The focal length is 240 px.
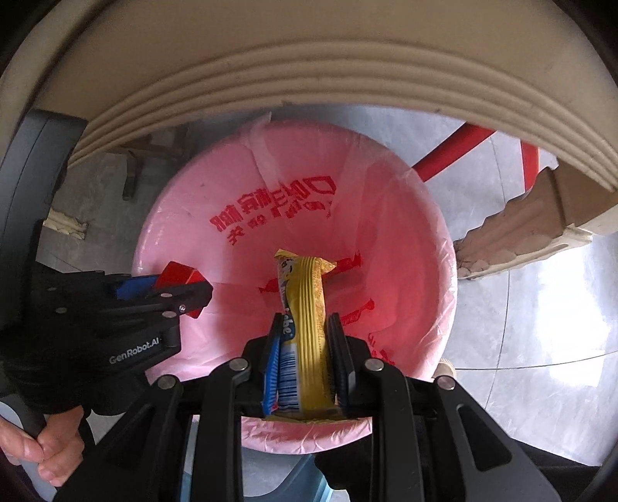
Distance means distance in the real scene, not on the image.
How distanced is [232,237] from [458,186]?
0.445 meters

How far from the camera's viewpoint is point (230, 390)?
0.061 meters

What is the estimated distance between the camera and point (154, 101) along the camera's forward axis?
77 millimetres

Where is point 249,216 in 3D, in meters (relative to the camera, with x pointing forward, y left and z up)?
(0.285, 0.070, 0.054)

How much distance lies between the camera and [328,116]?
19.43 inches

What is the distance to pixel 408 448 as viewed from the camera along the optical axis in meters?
0.039

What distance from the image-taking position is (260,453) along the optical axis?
0.365m

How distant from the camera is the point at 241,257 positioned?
1.052ft

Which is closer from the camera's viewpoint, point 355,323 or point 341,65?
point 341,65

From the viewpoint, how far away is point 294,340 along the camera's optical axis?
0.307 ft

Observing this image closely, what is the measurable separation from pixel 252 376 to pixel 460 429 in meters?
0.067

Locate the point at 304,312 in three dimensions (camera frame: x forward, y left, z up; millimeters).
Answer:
(103, 1, -23)

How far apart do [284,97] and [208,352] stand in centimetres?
23.2

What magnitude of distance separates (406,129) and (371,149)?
416 millimetres

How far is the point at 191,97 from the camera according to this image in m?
0.078

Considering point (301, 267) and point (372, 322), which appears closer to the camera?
point (301, 267)

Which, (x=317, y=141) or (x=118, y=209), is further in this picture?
(x=118, y=209)

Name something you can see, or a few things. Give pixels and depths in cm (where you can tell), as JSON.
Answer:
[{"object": "yellow snack wrapper", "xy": [309, 304], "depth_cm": 10.7}, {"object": "grey tiled floor", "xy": [521, 347]}, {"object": "tabletop", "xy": [309, 77], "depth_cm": 6.9}]
